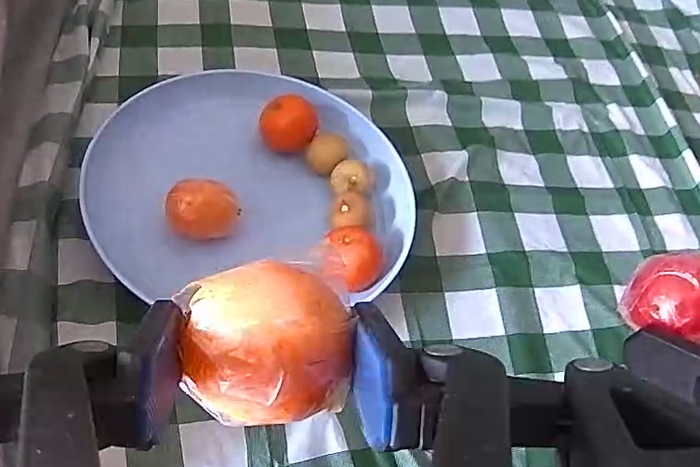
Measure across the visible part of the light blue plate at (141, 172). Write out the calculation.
Real span ≈ 19.8 cm
Edges: (78, 185), (411, 187)
Span in the image = sqrt((411 - 78)^2 + (187 - 185)^2) = 333 px
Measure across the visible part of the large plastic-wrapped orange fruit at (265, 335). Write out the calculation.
Real span ≈ 3.3 cm
Edges: (265, 260), (265, 425)
Span in the image = 425 - 260 = 165 px
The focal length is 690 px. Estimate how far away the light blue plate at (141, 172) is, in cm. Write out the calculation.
Depth = focal length * real span / span in the image = 690 * 19.8 / 333 = 41.0 cm
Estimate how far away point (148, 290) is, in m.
0.355
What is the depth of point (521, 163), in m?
0.476
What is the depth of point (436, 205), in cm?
43.5
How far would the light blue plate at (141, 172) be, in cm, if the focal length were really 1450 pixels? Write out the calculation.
Depth = focal length * real span / span in the image = 1450 * 19.8 / 333 = 86.2 cm
